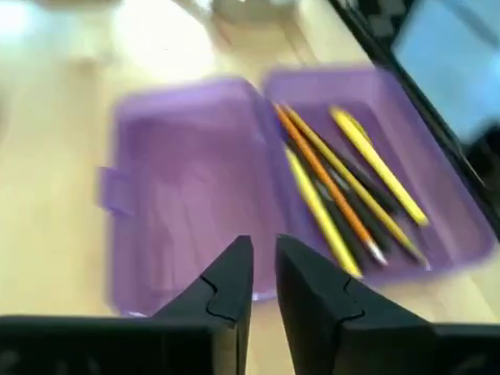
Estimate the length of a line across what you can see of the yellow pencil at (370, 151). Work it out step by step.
True size ~ 13.9 cm
Endpoints: (335, 107), (427, 223)
Size in pixels = sqrt((427 - 335)**2 + (223 - 107)**2) = 148 px
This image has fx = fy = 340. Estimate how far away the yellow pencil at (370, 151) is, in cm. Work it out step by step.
Depth = focal length * true size / size in pixels = 340 * 13.9 / 148 = 31.9 cm
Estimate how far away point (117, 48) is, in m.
0.399
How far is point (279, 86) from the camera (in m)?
0.336
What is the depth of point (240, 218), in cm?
27.6
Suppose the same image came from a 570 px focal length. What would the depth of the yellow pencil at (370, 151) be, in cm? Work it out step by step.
Depth = focal length * true size / size in pixels = 570 * 13.9 / 148 = 53.5 cm
